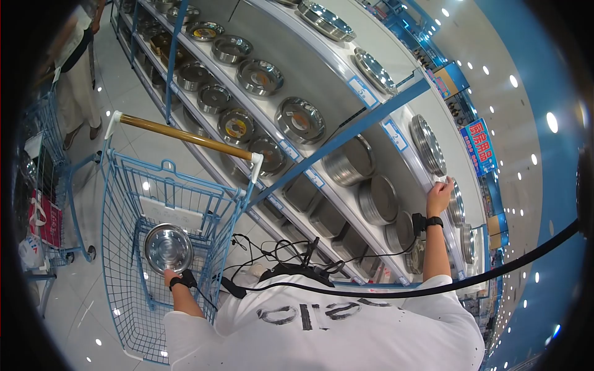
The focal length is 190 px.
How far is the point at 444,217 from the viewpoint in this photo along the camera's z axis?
1.797ft

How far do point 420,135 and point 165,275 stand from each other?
0.949 meters

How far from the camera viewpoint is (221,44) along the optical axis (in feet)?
1.957

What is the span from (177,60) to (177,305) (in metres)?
1.284

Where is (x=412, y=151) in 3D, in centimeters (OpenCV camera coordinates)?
(32.3, -11.4, 48.6)

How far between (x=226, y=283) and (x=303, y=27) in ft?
2.675

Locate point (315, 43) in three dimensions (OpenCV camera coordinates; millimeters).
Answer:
(36, -405, 409)

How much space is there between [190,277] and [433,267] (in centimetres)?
71.7

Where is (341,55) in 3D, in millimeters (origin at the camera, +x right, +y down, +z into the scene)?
(109, -377, 428)

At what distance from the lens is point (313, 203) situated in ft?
3.659

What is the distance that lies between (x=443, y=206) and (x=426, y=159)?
0.511 feet

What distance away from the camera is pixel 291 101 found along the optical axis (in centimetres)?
70.1

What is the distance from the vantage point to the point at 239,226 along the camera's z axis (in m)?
1.364

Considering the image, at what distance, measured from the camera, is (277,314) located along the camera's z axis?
246mm

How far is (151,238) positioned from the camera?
56.2 centimetres

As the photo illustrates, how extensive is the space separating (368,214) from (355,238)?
40.0 cm

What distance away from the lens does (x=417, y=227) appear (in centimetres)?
48.0

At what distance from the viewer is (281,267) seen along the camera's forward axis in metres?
0.482
